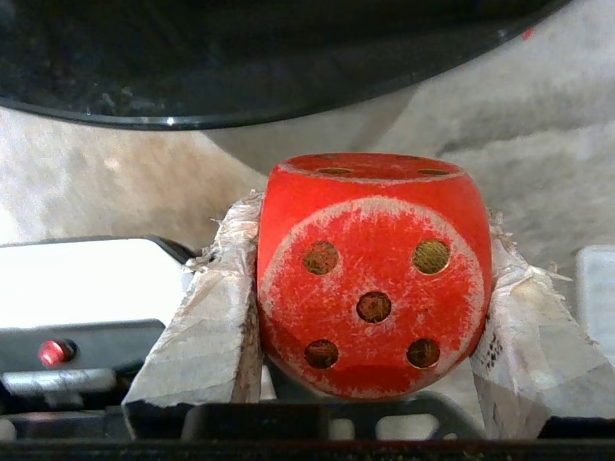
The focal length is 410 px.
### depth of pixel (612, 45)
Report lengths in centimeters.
approximately 66.5cm

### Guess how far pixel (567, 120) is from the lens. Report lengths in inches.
approximately 26.1in

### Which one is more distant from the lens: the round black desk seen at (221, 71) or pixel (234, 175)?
pixel (234, 175)

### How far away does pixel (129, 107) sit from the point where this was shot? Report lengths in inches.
approximately 11.2in

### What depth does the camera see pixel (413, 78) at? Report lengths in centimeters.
approximately 26.6cm

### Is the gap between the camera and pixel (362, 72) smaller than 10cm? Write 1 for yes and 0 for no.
0

